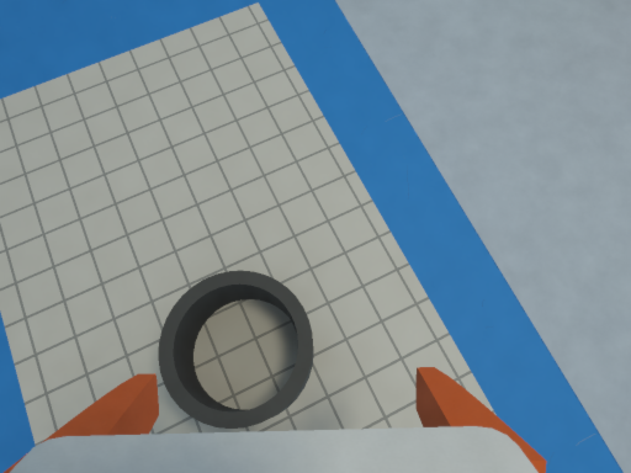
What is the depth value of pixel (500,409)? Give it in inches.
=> 12.2 in
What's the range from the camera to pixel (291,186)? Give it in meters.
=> 0.366 m
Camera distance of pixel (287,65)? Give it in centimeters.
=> 40.5 cm
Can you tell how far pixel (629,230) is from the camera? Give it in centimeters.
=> 119.1 cm
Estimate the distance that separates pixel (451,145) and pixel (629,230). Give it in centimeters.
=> 50.5 cm
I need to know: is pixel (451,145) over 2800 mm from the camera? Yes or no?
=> No
